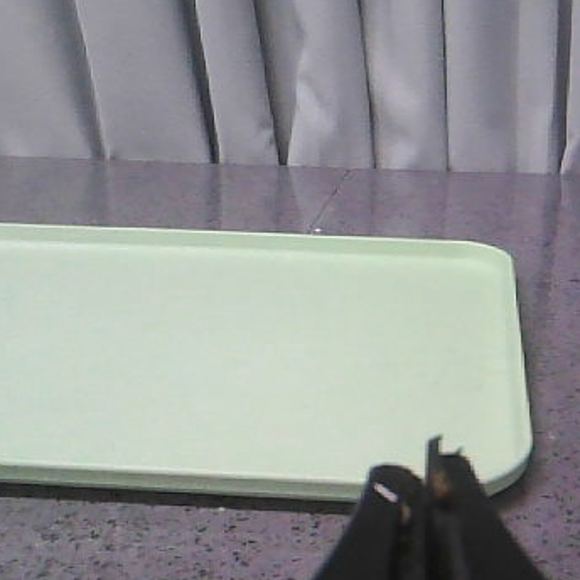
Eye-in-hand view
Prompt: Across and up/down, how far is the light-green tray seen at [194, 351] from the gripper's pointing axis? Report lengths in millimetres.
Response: 104 mm to the left / 89 mm down

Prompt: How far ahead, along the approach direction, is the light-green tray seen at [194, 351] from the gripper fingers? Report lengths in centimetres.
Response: 25.7 cm

